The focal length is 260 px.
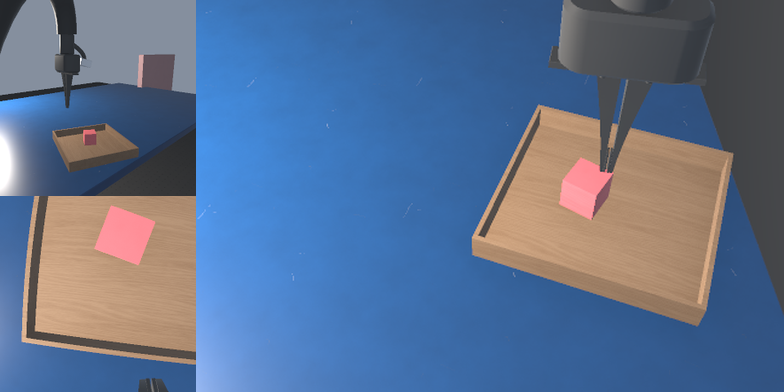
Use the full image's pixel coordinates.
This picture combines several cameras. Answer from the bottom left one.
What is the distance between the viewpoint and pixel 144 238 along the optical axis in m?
0.228

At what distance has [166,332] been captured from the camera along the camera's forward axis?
0.913 feet

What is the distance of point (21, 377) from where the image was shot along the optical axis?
0.307m

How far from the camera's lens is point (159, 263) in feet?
0.888

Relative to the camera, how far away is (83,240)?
27.6 cm

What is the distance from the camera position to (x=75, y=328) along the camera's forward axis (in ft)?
0.947

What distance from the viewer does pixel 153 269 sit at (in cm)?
27.2
